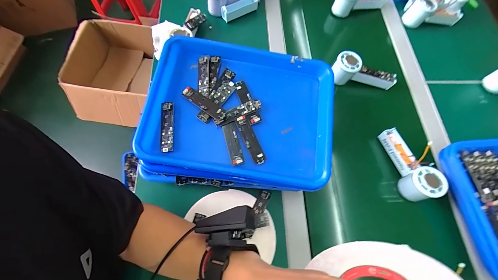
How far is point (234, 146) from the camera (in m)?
0.382
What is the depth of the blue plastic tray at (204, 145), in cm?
41.2
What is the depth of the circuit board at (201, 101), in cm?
39.5
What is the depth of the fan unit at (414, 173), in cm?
44.8
